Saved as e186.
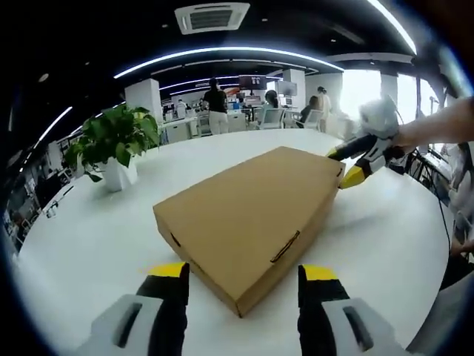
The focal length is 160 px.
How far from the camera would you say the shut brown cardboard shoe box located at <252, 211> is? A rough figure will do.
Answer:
It's about 0.15 metres away.
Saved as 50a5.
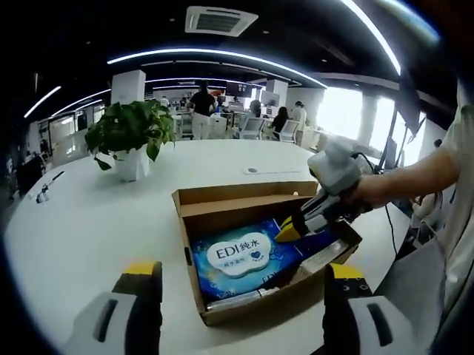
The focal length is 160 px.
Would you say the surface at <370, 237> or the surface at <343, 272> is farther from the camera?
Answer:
The surface at <370, 237> is deeper.
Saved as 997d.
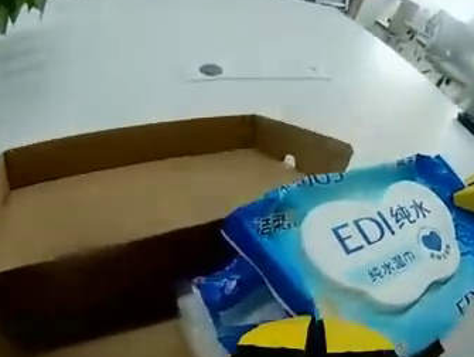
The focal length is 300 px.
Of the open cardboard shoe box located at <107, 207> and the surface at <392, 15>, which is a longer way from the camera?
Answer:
It would be the surface at <392, 15>.
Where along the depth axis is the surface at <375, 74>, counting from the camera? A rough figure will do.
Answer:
That's 0.65 metres.
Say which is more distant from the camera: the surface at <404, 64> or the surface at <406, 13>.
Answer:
The surface at <406, 13> is more distant.
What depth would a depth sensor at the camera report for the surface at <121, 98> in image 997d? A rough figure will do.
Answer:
0.40 metres, roughly.
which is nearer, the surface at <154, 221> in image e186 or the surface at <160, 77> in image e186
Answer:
The surface at <154, 221> in image e186 is nearer the lens.
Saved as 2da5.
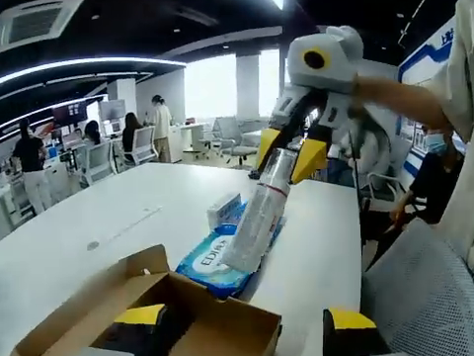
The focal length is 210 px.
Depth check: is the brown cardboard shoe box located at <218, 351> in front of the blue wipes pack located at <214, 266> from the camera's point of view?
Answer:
Yes.
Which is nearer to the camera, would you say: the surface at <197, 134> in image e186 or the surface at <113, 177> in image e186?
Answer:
I'd say the surface at <113, 177> in image e186.
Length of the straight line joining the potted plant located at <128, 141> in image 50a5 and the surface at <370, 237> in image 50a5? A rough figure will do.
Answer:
They're about 0.80 metres apart.
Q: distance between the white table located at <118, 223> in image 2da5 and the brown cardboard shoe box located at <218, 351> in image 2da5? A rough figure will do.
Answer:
My estimate is 0.48 metres.
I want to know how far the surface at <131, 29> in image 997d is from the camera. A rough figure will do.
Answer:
Around 0.56 metres.
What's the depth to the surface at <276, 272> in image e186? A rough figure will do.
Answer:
Roughly 0.12 metres.
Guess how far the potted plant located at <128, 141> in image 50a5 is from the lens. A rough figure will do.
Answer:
Roughly 0.36 metres from the viewpoint.
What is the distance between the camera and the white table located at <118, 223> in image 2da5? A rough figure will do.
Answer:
0.54 metres.
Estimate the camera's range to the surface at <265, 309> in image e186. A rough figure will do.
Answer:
0.15 metres from the camera.
